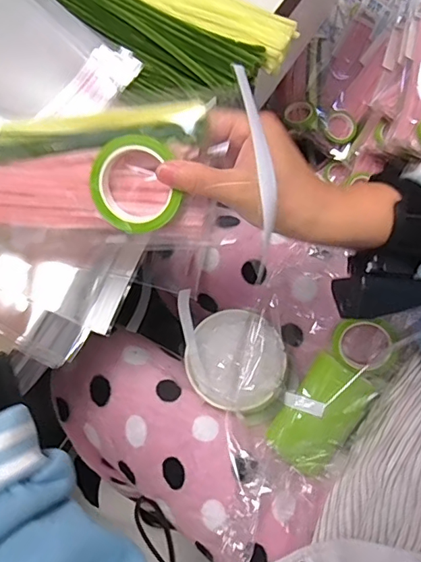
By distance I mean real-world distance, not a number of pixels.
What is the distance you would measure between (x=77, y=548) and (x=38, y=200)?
215 mm

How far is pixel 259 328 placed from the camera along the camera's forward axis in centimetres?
45.7

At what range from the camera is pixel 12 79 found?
0.440 m

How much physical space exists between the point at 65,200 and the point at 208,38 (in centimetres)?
23.2

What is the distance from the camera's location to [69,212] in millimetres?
325

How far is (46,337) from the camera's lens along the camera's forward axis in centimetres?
38.7

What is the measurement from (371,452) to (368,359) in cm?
9.4

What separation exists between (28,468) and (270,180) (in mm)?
203

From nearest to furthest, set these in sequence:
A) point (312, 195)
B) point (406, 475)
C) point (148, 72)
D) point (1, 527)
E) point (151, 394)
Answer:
1. point (1, 527)
2. point (312, 195)
3. point (406, 475)
4. point (148, 72)
5. point (151, 394)

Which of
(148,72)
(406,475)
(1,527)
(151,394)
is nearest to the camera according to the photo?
(1,527)

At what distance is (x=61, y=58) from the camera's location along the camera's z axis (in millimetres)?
436

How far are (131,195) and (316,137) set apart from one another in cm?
62.8

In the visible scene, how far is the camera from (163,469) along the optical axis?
0.461 m

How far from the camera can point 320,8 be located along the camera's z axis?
103.6 centimetres

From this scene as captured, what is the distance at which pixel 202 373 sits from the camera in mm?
486

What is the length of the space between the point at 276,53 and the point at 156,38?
11.2cm

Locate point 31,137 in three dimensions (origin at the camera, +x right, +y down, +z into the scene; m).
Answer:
(-0.125, -0.100, 0.327)

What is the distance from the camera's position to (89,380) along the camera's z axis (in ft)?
1.586

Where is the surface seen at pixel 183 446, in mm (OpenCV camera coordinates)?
(-26, 154, 461)

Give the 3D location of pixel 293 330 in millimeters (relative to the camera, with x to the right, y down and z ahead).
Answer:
(83, 50, 498)

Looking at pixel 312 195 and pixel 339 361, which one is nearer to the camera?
pixel 312 195

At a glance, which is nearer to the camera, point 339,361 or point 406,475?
point 406,475
